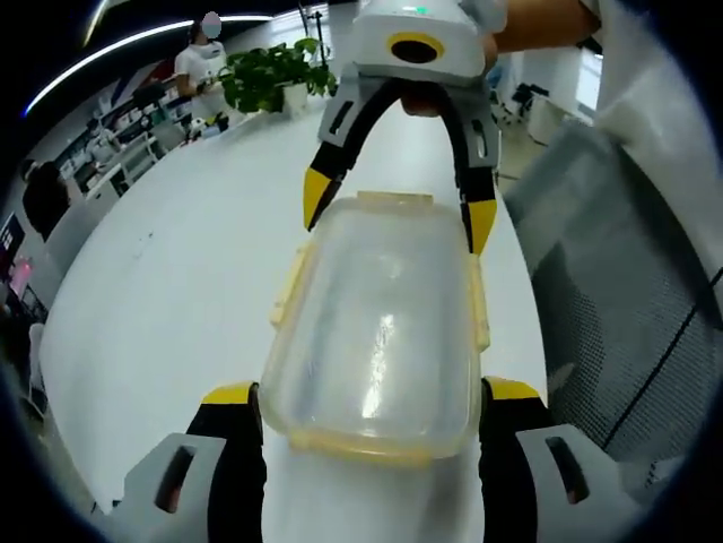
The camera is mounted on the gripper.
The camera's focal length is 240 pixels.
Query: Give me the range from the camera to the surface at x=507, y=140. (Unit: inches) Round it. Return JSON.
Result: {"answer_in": 92}
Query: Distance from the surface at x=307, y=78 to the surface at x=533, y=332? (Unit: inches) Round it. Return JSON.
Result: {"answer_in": 32}
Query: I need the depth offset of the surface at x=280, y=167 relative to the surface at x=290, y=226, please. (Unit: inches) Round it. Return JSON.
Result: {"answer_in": 4}
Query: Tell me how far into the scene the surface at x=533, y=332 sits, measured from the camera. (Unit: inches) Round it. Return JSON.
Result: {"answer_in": 7}
